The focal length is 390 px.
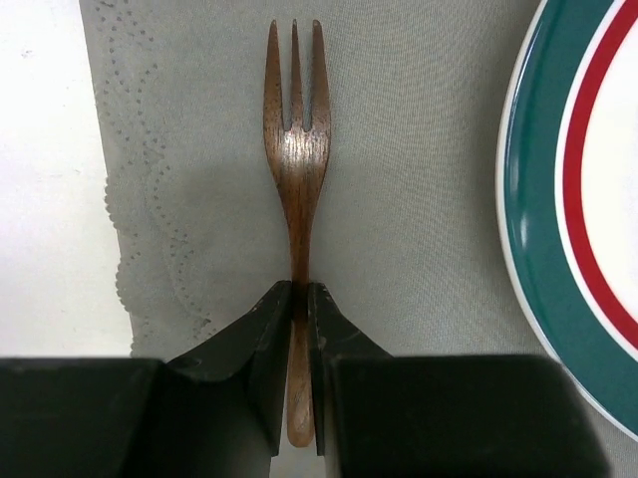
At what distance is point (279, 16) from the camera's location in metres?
0.13

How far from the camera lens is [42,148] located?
0.18 m

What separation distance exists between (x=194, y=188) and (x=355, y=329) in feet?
0.31

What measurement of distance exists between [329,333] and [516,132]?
7.7 centimetres

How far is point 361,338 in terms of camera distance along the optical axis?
88mm

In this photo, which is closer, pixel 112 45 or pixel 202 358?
pixel 202 358

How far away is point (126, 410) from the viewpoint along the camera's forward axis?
3.1 cm

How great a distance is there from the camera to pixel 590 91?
0.11m

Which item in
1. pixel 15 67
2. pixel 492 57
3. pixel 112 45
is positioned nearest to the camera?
pixel 492 57

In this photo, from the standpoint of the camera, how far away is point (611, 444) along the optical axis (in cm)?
13.8

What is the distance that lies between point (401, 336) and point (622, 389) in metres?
0.07

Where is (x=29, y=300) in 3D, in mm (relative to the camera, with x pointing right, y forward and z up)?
(-151, 199, -29)

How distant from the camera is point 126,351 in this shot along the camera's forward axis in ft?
0.62

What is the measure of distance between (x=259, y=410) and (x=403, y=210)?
3.47 inches

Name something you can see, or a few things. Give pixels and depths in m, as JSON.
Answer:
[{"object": "wooden fork", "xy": [296, 160], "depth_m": 0.139}, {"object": "grey cloth mat", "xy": [419, 199], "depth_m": 0.138}]

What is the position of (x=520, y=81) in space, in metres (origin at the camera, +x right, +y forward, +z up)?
(0.055, 0.106, 0.045)

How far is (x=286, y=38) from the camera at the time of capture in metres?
0.13

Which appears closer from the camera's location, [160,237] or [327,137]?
[327,137]
